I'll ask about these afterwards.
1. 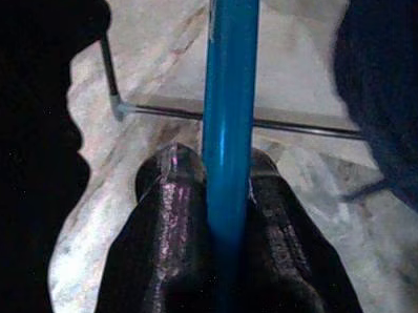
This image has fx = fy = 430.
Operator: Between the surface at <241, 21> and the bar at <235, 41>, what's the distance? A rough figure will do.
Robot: 3 mm.
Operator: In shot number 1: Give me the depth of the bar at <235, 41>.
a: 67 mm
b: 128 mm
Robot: a
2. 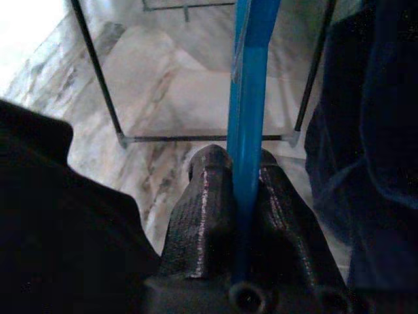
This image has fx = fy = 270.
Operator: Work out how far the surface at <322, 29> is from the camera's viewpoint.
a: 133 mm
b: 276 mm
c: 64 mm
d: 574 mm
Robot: d
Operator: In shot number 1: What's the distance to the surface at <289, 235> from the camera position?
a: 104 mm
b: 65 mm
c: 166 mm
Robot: b
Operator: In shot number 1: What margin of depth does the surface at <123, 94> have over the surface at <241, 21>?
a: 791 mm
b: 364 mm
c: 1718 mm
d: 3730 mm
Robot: a
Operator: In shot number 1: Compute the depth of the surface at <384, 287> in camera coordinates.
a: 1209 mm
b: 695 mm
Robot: b
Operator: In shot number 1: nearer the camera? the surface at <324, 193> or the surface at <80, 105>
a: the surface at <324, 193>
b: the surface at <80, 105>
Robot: a
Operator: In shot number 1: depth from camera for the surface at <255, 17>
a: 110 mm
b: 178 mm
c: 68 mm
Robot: c
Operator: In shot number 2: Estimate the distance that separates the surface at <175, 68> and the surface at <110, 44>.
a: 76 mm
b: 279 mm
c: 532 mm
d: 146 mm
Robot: b
